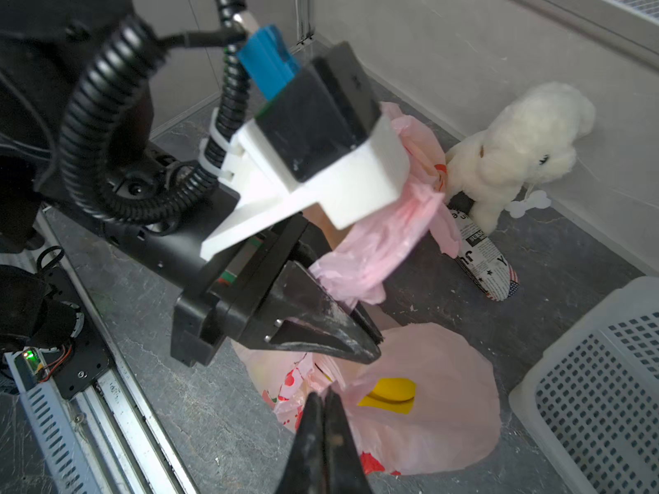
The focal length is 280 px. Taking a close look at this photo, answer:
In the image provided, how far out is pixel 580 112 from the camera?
0.33 m

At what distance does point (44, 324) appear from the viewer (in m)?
0.36

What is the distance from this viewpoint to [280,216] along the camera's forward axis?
4.02 inches

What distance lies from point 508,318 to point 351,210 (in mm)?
455

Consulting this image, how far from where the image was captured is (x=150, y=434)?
37.3 cm

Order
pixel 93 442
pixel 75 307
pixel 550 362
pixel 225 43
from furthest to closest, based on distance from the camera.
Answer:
1. pixel 75 307
2. pixel 93 442
3. pixel 550 362
4. pixel 225 43

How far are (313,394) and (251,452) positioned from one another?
358mm

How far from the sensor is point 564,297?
0.45 m

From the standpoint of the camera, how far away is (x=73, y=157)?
0.258 feet

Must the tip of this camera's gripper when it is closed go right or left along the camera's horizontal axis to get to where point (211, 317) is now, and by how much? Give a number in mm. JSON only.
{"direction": "left", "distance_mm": 49}

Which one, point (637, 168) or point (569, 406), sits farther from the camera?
point (637, 168)

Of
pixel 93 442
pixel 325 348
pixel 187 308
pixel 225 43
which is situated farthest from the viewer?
pixel 93 442

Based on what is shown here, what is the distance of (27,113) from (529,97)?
0.43 m

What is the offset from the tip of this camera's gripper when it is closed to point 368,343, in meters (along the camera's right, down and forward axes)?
(0.021, -0.002, 0.054)

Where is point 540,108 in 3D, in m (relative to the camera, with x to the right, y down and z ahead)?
(0.242, -0.149, 0.318)

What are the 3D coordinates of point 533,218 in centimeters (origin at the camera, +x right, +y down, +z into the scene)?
(37.4, -4.8, 50.8)

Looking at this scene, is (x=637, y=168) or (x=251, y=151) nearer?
(x=251, y=151)

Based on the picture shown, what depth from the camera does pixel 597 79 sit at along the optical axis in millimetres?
402

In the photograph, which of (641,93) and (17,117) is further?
(641,93)

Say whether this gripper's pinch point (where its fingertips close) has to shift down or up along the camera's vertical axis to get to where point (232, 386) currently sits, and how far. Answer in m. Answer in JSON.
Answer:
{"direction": "down", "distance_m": 0.136}

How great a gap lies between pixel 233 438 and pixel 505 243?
1.693 ft

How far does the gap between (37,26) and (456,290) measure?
1.612 feet

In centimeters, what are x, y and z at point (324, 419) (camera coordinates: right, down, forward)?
(-0.2, 4.6, 7.9)

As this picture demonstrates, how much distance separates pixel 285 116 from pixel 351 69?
2.5 cm

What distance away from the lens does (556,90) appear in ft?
1.06

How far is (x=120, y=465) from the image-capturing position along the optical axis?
358 mm

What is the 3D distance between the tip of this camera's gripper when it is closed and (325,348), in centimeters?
5.8
